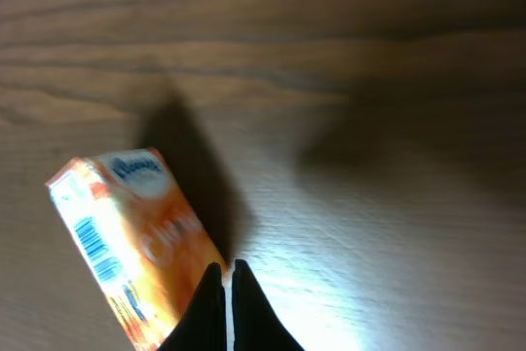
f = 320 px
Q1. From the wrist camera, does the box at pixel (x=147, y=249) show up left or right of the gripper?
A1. Left.

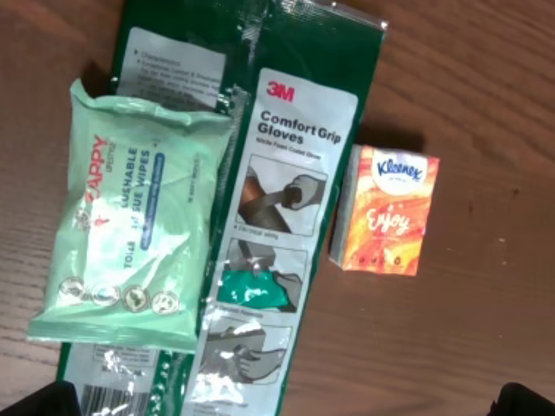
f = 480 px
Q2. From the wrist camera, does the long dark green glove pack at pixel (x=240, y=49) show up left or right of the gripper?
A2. Left.

